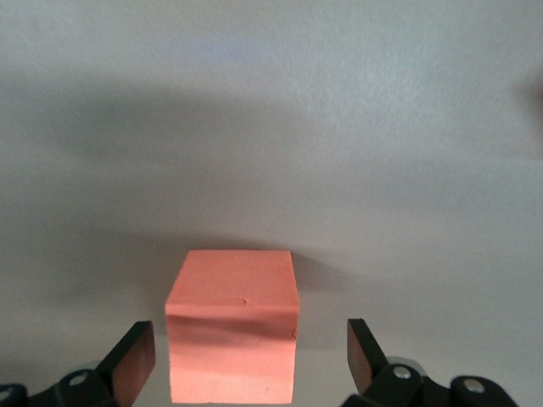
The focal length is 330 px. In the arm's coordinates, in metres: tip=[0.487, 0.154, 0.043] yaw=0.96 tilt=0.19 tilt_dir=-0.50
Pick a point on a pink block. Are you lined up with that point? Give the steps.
Pink block: at (232, 304)
Spot straight below the gripper: (252, 324)
Offset right in the image ≈ -0.007 m
Offset up in the image ≈ 0.019 m
Image right, in the arm's axes = (cos(yaw), sin(yaw)) = (cos(0.96), sin(0.96)) = (0.574, 0.819)
Image up, in the arm's axes = (-sin(yaw), cos(yaw)) = (-0.819, 0.574)
Move = offset right × image right + offset up × image up = -0.007 × (0.574, 0.819) + 0.019 × (-0.819, 0.574) = (-0.020, 0.005) m
Goal = tip + move = (0.487, 0.154) + (-0.020, 0.005) = (0.467, 0.159) m
Length of the move = √((-0.020)² + 0.005²) = 0.021 m
Lined up (within 0.02 m)? 0.021 ≥ 0.02, so no
